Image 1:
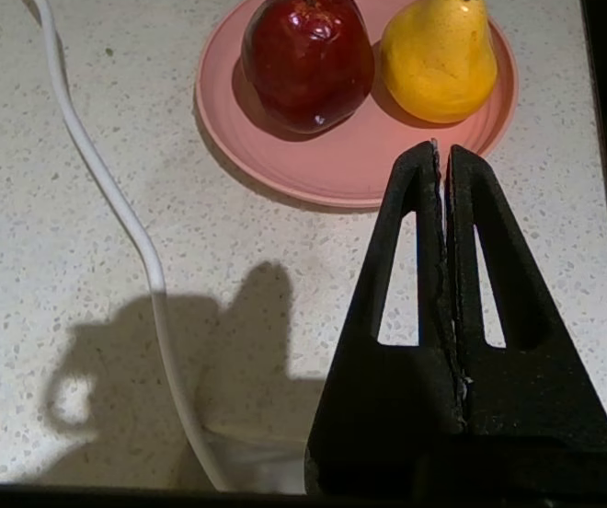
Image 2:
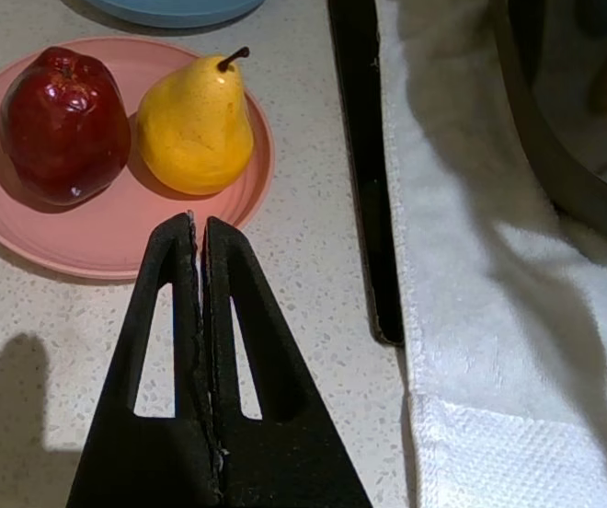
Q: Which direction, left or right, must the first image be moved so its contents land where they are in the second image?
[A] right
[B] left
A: [B] left
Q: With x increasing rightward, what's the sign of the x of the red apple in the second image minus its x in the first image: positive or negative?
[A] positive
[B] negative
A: [B] negative
